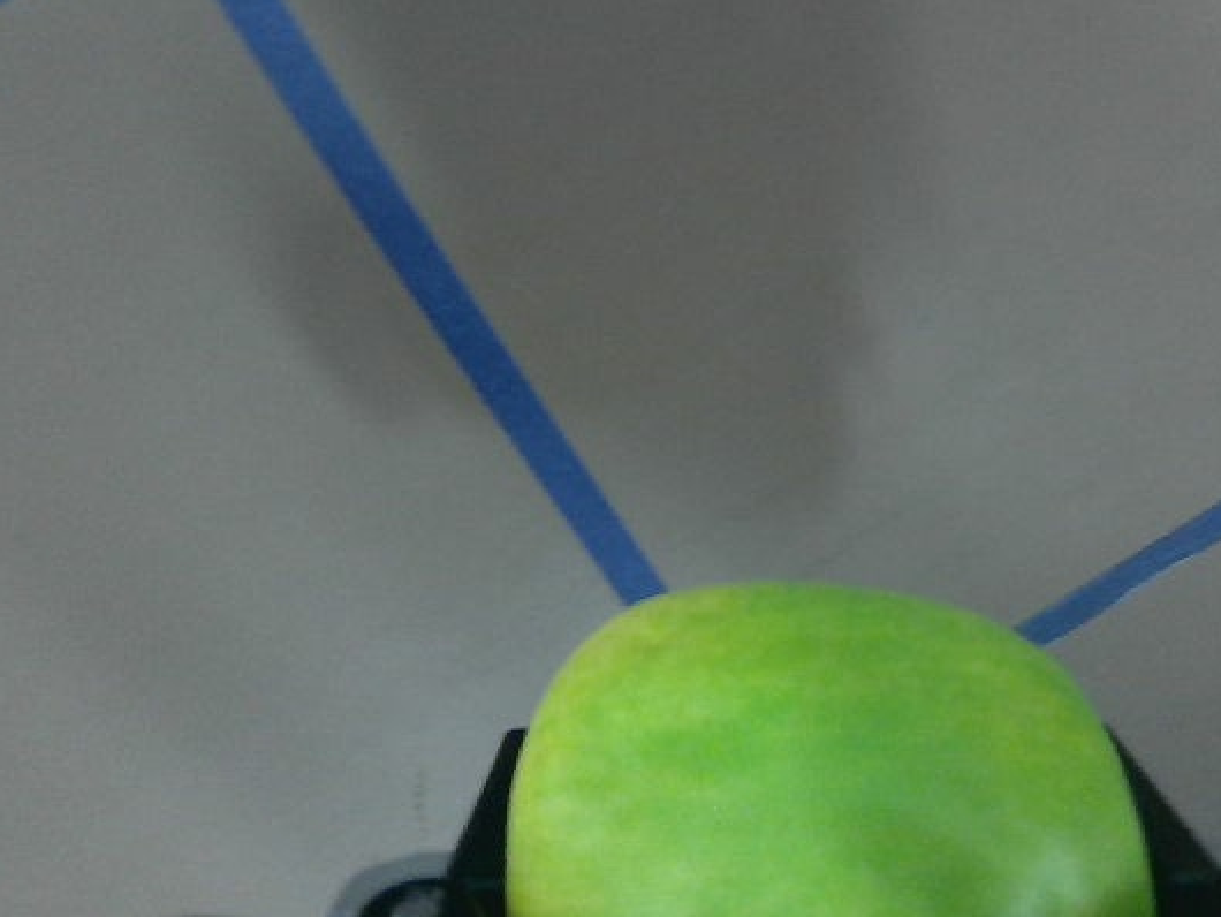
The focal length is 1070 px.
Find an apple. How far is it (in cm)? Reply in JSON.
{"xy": [763, 756], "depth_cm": 12.5}
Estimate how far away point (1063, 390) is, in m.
0.252
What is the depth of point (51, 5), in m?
0.192
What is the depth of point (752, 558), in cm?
24.9
